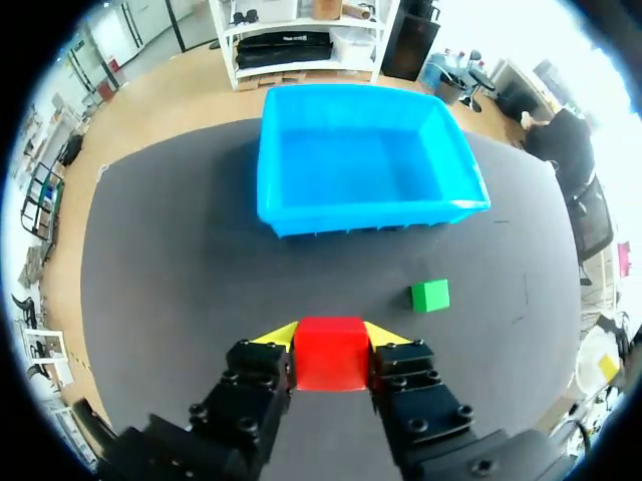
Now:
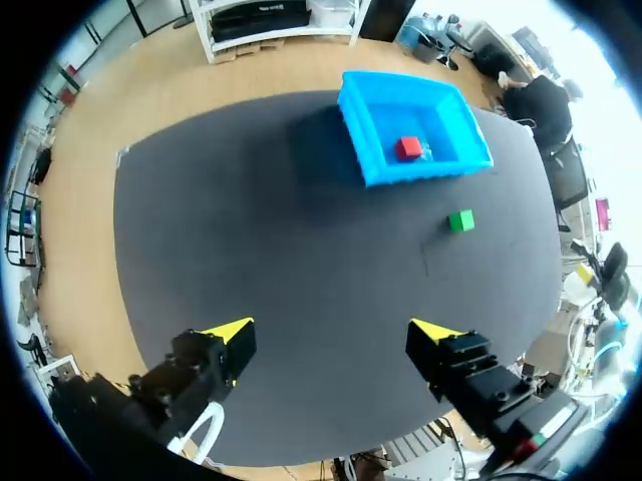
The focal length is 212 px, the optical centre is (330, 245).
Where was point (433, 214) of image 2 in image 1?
[387, 283]
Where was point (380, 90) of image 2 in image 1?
[328, 109]
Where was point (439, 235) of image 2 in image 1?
[392, 315]
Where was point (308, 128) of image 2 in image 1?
[237, 161]
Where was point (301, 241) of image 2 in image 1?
[198, 292]
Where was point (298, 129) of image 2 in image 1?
[227, 163]
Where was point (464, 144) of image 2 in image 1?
[452, 179]
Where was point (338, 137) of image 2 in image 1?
hidden
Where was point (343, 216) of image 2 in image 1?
[246, 273]
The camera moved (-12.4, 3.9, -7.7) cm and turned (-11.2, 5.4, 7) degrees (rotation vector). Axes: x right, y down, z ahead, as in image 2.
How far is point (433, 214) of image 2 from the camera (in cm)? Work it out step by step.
In image 1: (387, 283)
Lens distortion: too large to triangulate
Depth ≈ 30.3 cm
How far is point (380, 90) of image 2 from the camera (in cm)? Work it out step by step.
In image 1: (328, 109)
Lens distortion: too large to triangulate
Depth ≈ 26.1 cm
